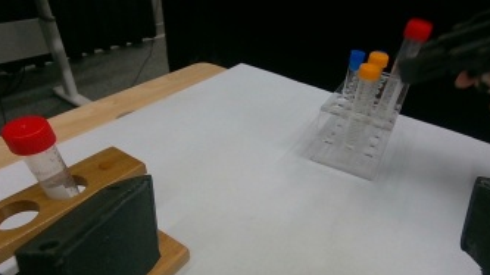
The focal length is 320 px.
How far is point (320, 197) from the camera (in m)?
0.34
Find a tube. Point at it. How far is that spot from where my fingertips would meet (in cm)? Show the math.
Where the fingertips would meet: at (306, 198), depth ~ 11.4 cm
Tube: at (37, 155), depth ~ 16.5 cm
Ahead = object depth - fingertip depth = 16.5 - 11.4 = 5.1 cm
Right of the fingertips ~ -13.6 cm
Down from the fingertips ~ -1.9 cm
Straight-line distance = sqrt(ahead**2 + right**2 + down**2) = sqrt(5.1**2 + (-13.6)**2 + (-1.9)**2) = 14.6 cm
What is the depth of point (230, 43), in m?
1.33
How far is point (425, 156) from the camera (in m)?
0.43
